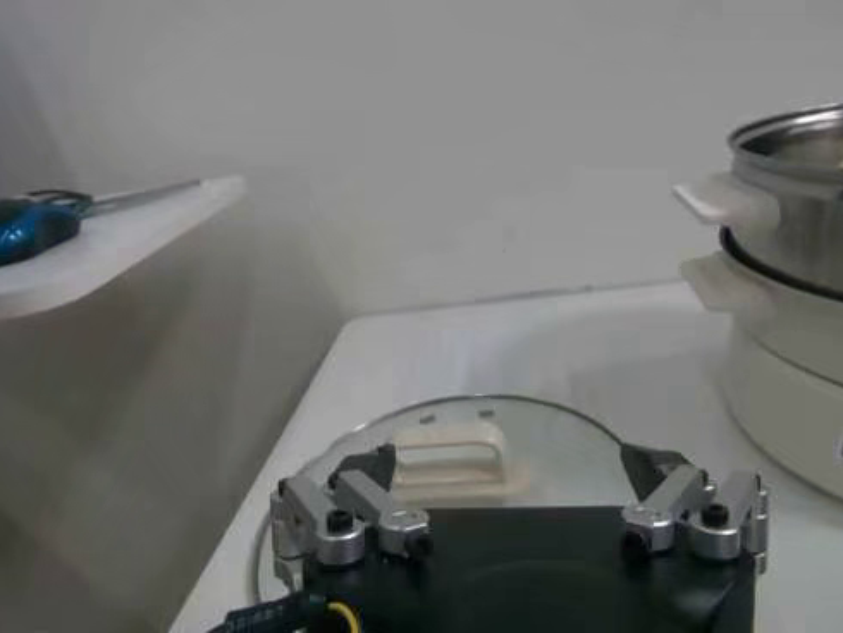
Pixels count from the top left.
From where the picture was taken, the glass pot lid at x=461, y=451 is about 15.3 inches away.
